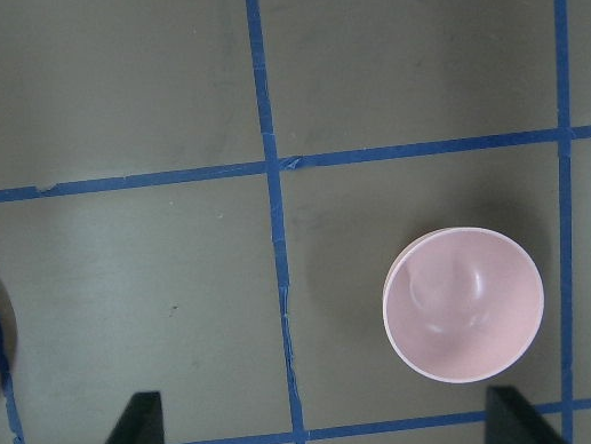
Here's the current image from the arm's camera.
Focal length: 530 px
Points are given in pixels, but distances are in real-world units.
The point at <6, 405> lies at a distance from the point at <402, 188> of about 15.0 inches.
Straight-line distance, the point at <127, 224> to the point at <140, 261>: 1.2 inches.
The scene depth at the point at <6, 405> is 17.6 inches.
The real-world distance between the point at <495, 126> and the point at <117, 141> is approximately 11.7 inches.
The point at <448, 206> lies at roughly 17.1 inches from the camera.
From the lens, the point at <140, 261> is about 16.9 inches away.
The point at <117, 141> has a depth from the camera of 16.2 inches.
